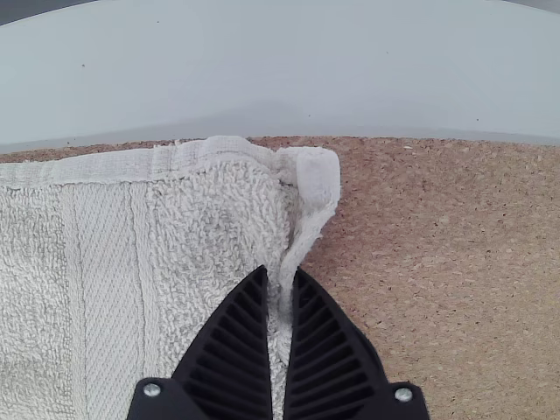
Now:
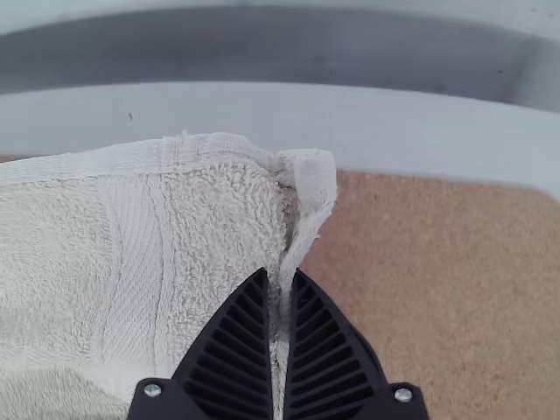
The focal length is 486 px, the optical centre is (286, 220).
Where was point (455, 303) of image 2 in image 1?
[547, 348]
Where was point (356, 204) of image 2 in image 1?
[391, 201]
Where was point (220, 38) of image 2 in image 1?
out of view
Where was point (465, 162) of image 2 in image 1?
[543, 112]
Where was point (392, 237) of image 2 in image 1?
[456, 256]
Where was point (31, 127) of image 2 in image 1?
out of view
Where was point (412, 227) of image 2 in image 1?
[485, 235]
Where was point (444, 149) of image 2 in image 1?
[512, 90]
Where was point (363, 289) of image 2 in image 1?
[415, 353]
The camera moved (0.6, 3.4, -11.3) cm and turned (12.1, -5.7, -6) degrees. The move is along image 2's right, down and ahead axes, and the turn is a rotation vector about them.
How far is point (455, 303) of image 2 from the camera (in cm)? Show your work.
Same point in image 1: (547, 348)
Lens distortion: too large to triangulate
Depth by eye ≈ 21.7 cm
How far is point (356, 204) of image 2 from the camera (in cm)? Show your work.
Same point in image 1: (391, 201)
Lens distortion: small
Corrected for the turn = (391, 201) rotated by (-12.1, 5.7, 6) degrees = (441, 320)
Disparity in y = 320 - 204 = 116 px
Pixels from centre = 320 - 220 = 100 px
Depth = (focal length * move down - pixels from centre * move ahead) / disparity = (486 * 3.4 - 100 * (-11.3)) / 116 = (1652.4 - (-1130)) / 116 = 2782.4 / 116 = 24.0 cm
